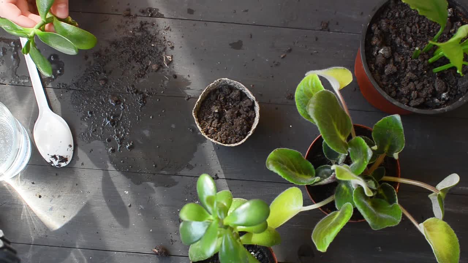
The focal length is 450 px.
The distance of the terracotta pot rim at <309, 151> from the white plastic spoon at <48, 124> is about 28.9 centimetres.
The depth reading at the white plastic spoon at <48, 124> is 49.9 centimetres.
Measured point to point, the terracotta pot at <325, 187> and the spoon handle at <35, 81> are 33.8 centimetres apart.
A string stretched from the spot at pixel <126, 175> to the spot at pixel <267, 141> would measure 16.2 centimetres.
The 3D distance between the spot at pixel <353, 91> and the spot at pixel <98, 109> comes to 28.5 centimetres.
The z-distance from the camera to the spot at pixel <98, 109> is 50.4 centimetres.
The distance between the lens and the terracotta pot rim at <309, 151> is 44.0 centimetres.
